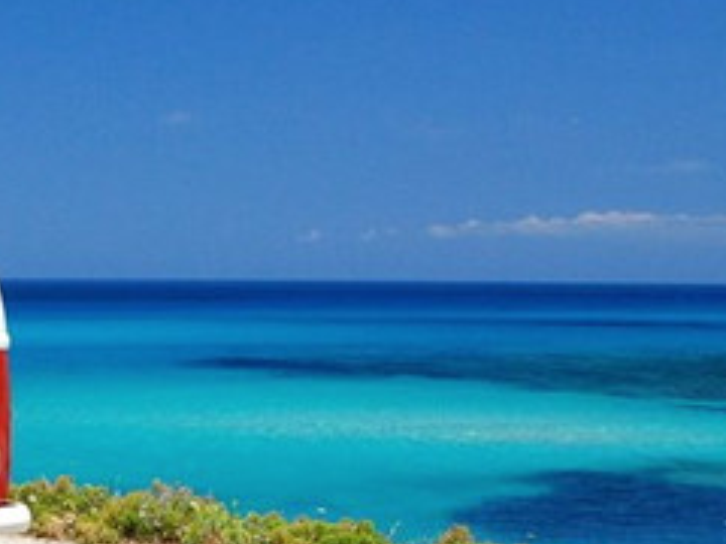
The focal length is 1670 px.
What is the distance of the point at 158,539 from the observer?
1163 centimetres

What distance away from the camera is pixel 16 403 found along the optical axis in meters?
43.3

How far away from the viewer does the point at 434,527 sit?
22.0 meters

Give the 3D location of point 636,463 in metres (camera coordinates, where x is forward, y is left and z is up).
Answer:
(29.94, -4.76, -3.38)

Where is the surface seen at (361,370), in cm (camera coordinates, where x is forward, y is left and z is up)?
(6026, 8, -354)

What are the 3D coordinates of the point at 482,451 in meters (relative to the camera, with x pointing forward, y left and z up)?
(31.94, -2.23, -3.41)

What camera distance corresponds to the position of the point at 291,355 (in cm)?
7095

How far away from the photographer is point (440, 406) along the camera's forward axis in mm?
43090

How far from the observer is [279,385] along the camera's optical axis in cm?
5147

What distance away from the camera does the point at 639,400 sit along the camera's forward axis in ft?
150

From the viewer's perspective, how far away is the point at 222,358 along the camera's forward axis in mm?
67263

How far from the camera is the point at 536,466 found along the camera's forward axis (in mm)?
29256
